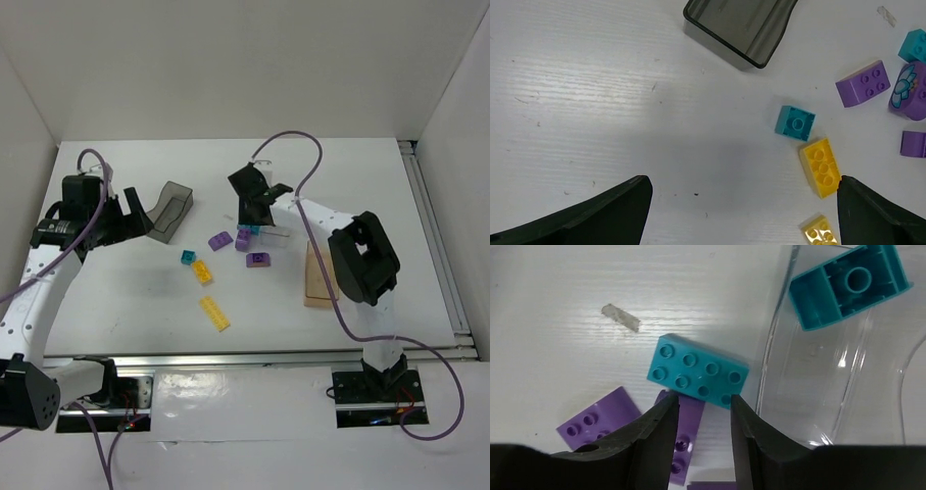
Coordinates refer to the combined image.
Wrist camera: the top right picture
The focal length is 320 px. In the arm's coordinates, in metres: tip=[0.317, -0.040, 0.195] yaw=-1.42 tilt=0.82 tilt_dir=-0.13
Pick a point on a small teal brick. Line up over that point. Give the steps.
Small teal brick: at (795, 123)
Going straight down, the gripper lands at: (690, 147)
Offset right in the image ~ 0.111 m
Offset up in the image ~ 0.025 m
Image right, in the arm's axes = (cos(yaw), sin(yaw)) = (cos(-1.42), sin(-1.42)) = (0.150, -0.989)
Image up, in the arm's axes = (-sin(yaw), cos(yaw)) = (0.989, 0.150)
Move = offset right * image right + offset up * image up = 0.111 * (0.150, -0.989) + 0.025 * (0.989, 0.150) = (0.041, -0.106) m
Goal = tip + move = (0.317, -0.040) + (0.041, -0.106) = (0.358, -0.146) m
Distance to move = sqrt(0.041**2 + (-0.106)**2) = 0.114 m
Already lined up (within 0.02 m)? 0.114 >= 0.02, so no
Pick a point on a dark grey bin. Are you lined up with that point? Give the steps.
Dark grey bin: at (751, 1)
Going straight down, the gripper lands at: (690, 147)
Offset right in the image ~ 0.062 m
Offset up in the image ~ 0.148 m
Image right, in the arm's axes = (cos(yaw), sin(yaw)) = (cos(-1.42), sin(-1.42)) = (0.150, -0.989)
Image up, in the arm's axes = (-sin(yaw), cos(yaw)) = (0.989, 0.150)
Move = offset right * image right + offset up * image up = 0.062 * (0.150, -0.989) + 0.148 * (0.989, 0.150) = (0.156, -0.039) m
Goal = tip + move = (0.317, -0.040) + (0.156, -0.039) = (0.473, -0.079) m
Distance to move = sqrt(0.156**2 + (-0.039)**2) = 0.161 m
Lined up (within 0.02 m)? 0.161 >= 0.02, so no
